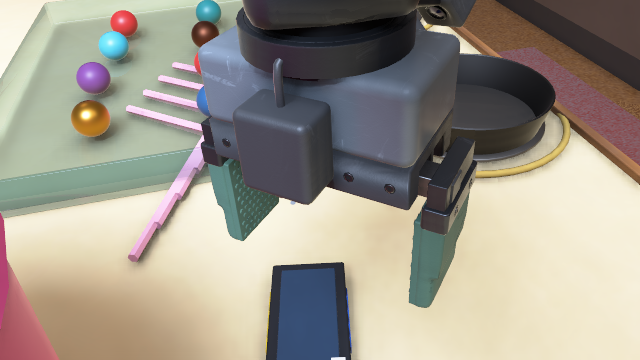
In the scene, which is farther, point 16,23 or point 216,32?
point 16,23

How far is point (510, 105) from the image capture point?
2.136ft

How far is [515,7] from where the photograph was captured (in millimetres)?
2940

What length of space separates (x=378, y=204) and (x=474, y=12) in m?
2.773

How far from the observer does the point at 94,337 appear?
0.414 m

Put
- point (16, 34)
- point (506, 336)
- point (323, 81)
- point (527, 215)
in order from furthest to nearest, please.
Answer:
1. point (16, 34)
2. point (527, 215)
3. point (506, 336)
4. point (323, 81)

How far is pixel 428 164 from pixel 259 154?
0.227 feet

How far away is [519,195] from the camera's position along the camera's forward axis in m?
0.525

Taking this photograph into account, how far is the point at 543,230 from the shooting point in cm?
48.3

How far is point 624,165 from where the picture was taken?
54.2cm

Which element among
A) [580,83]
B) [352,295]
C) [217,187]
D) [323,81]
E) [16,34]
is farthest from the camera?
[580,83]

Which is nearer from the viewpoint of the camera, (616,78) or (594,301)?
(594,301)

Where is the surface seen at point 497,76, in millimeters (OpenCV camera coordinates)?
(227, -132, 681)

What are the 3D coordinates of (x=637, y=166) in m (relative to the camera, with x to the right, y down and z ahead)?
(0.319, -0.014, 0.536)

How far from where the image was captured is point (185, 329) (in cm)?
41.5

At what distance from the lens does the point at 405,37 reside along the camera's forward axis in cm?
19.2

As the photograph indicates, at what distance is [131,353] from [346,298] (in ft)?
0.549

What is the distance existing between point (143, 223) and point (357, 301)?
229 millimetres

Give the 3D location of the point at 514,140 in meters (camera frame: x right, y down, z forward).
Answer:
(0.205, -0.042, 0.563)

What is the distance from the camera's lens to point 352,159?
207 mm

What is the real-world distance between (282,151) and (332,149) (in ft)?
0.078

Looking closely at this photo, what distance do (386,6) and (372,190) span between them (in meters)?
0.071

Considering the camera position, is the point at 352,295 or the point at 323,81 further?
the point at 352,295
